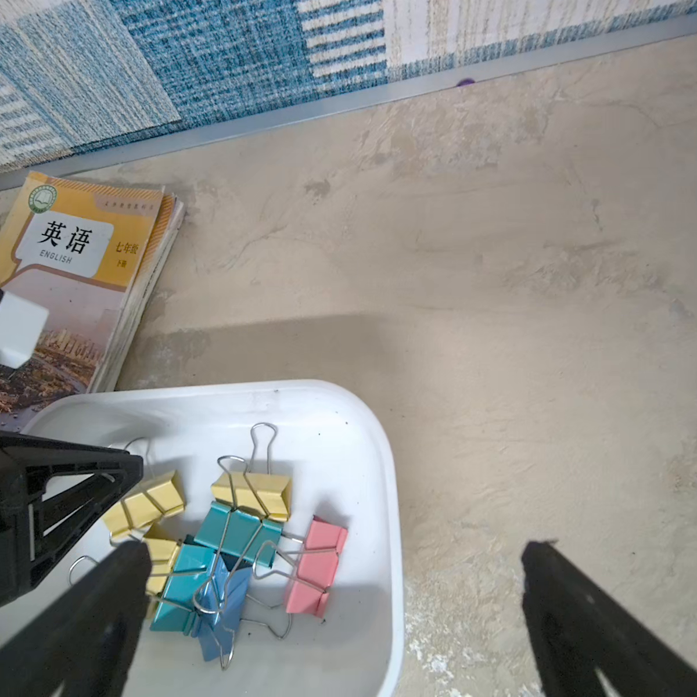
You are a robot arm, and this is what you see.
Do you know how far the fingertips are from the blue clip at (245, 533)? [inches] 7.3in
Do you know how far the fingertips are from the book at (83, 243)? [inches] 14.7in
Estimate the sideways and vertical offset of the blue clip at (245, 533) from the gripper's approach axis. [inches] left by 2.4in, down by 5.2in
